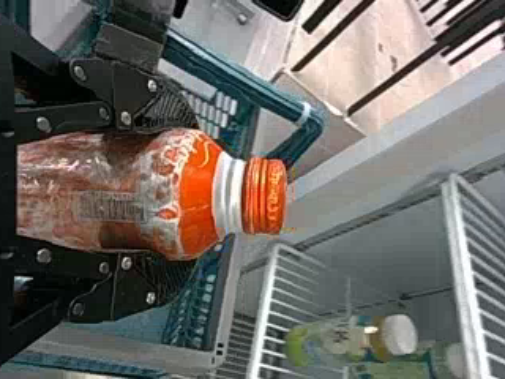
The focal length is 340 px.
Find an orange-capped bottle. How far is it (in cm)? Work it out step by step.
Pixel: (191, 190)
Edges: (151, 135), (151, 250)
Span in pixels = 250 - 135 = 115 px
True span ≈ 4.8 cm
Distance from the camera = focal length · true span / span in pixels = 340 · 4.8 / 115 = 14.2 cm
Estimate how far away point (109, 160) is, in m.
0.140
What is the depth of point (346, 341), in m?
0.401
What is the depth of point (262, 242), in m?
0.577
